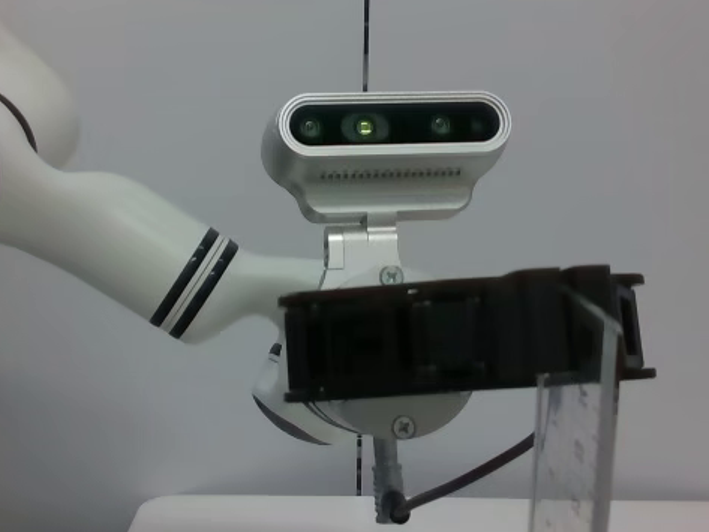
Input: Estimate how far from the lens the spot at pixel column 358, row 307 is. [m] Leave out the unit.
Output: 0.331
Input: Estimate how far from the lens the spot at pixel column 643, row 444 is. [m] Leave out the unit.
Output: 0.846
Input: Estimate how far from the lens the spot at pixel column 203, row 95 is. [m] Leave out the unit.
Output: 0.776
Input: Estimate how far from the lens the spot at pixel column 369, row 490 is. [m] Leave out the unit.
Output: 0.856
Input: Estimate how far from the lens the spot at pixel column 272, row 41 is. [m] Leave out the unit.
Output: 0.770
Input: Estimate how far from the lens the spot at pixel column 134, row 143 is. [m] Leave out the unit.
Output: 0.780
